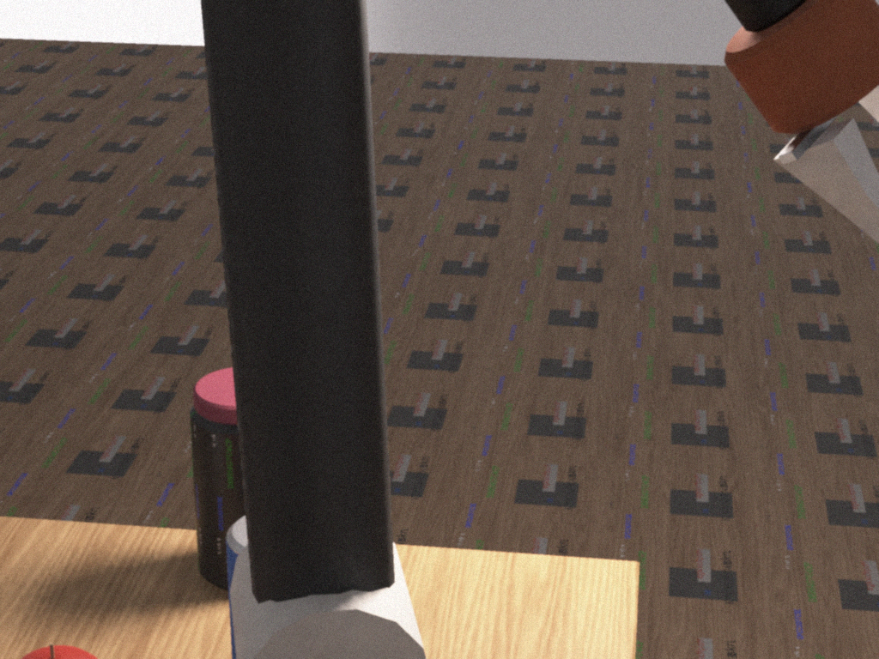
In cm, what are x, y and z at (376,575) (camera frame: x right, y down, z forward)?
(-3.4, 13.3, 94.4)

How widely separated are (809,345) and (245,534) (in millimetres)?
2508

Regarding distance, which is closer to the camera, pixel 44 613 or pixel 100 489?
pixel 44 613

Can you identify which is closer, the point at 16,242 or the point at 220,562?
the point at 220,562

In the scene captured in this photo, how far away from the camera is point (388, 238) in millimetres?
4037

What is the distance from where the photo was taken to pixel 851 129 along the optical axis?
89.4 centimetres

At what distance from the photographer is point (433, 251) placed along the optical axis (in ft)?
12.978

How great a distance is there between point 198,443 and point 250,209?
433 millimetres

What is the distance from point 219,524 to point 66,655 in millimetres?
198

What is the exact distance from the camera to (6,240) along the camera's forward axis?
400.4 cm

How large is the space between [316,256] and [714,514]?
6.806 ft

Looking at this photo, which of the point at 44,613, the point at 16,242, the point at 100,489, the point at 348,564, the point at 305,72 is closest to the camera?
the point at 305,72

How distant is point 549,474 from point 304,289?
6.992 ft

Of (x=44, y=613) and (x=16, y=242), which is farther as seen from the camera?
(x=16, y=242)

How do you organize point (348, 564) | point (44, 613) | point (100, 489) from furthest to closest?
point (100, 489) → point (44, 613) → point (348, 564)

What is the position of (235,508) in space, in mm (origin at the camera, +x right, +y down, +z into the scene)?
(-147, 129, 1255)

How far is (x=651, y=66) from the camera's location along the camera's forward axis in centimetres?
551.6

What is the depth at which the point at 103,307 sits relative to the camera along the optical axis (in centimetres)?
363.6

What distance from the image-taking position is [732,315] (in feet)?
11.876

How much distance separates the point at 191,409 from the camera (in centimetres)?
126.6

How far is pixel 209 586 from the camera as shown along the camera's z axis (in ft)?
4.259

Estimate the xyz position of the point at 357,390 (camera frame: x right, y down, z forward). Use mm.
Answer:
(-42, 32, 894)

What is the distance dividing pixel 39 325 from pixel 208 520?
7.772 feet
